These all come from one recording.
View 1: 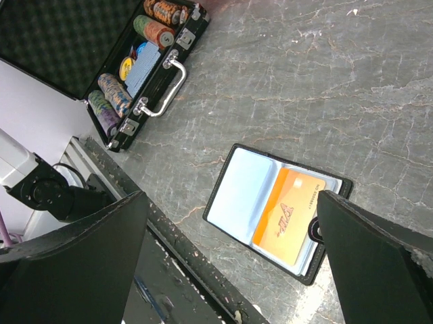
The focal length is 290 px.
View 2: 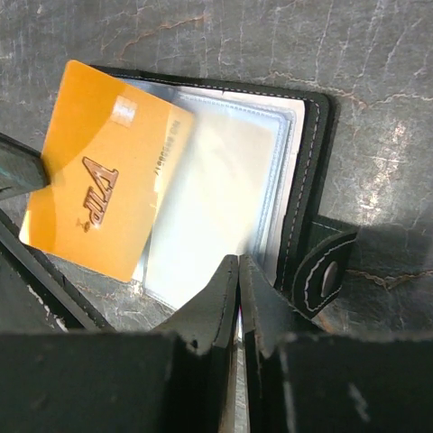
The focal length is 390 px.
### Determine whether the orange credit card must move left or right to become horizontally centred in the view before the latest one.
left

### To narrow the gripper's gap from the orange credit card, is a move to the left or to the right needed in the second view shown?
left

